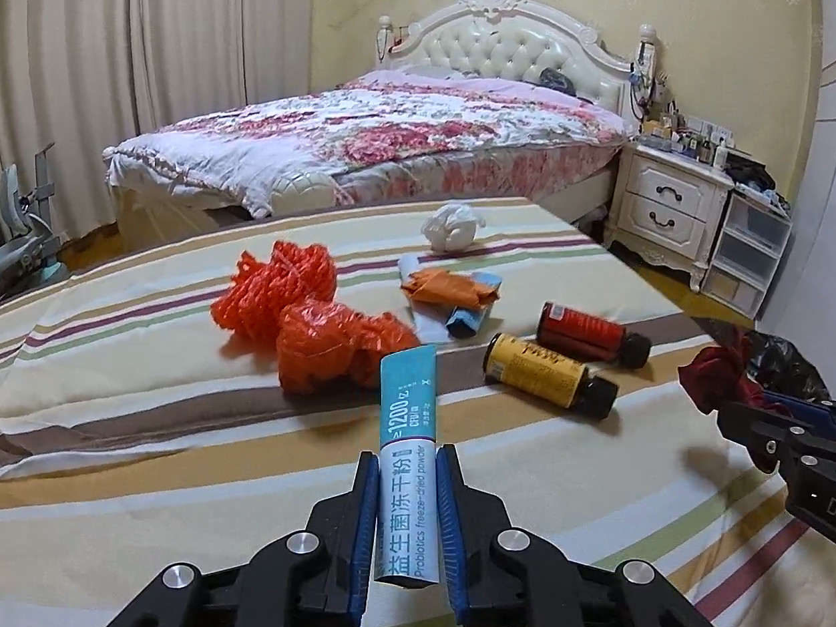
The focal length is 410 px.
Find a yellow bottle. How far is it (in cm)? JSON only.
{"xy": [548, 375], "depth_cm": 19.4}
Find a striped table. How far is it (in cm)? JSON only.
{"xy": [67, 449], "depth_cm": 17.1}
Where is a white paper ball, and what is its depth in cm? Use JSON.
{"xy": [455, 228], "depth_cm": 31.5}
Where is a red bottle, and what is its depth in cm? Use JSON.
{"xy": [591, 335], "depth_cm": 22.0}
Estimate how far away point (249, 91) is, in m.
2.301
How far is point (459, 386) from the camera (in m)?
0.213
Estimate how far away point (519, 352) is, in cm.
20.2
